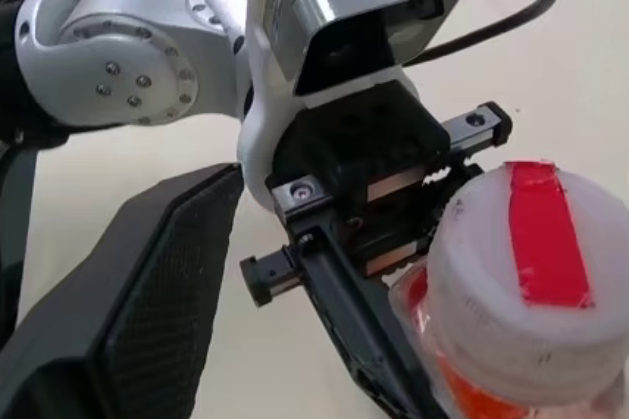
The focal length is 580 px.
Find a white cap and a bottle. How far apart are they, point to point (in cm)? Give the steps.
White cap: at (537, 343), depth ≈ 9.2 cm
Bottle: at (523, 309), depth ≈ 9.3 cm
Gap in the image plane ≈ 0.5 cm
Depth gap = 9.3 - 9.2 = 0.1 cm
Distance = sqrt(gap in the image plane^2 + depth gap^2) = sqrt(0.5^2 + 0.1^2) = 0.5 cm
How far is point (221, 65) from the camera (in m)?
0.237
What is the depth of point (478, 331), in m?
0.097
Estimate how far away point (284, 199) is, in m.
0.160
